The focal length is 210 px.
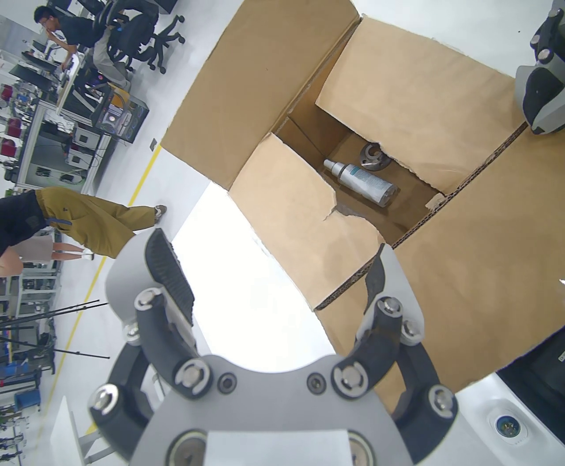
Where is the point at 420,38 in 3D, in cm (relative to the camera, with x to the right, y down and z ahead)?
(16.5, -22.2, 21.6)

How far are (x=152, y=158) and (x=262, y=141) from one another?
2313mm

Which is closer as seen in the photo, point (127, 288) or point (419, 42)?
point (127, 288)

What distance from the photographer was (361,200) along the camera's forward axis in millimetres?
386

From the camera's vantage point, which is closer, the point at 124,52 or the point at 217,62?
the point at 217,62

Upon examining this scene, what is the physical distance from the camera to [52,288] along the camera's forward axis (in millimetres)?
3636

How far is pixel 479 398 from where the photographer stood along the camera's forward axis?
1.443 feet

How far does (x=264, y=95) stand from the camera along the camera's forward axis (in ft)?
0.953

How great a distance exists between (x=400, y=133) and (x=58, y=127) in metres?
4.132

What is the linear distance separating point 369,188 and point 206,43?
2.466 metres

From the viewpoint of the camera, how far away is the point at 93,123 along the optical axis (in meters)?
2.201

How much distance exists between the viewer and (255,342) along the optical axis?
48.6cm

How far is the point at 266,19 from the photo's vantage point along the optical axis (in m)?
0.248

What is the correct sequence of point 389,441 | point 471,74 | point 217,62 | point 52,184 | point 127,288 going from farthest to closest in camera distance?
1. point 52,184
2. point 217,62
3. point 471,74
4. point 127,288
5. point 389,441

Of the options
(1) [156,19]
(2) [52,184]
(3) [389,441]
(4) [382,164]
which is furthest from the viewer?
(2) [52,184]

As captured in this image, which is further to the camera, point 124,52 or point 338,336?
point 124,52

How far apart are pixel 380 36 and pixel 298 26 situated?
0.341ft

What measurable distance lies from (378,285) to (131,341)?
0.108m

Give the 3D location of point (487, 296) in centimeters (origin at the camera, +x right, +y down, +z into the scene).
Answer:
(17.7, 5.1, 16.3)

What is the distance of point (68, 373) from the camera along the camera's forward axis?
9.550ft

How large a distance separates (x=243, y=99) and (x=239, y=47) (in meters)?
0.060

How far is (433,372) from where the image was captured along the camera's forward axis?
70mm

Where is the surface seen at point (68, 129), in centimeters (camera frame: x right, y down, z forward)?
(-276.5, -141.6, 261.1)
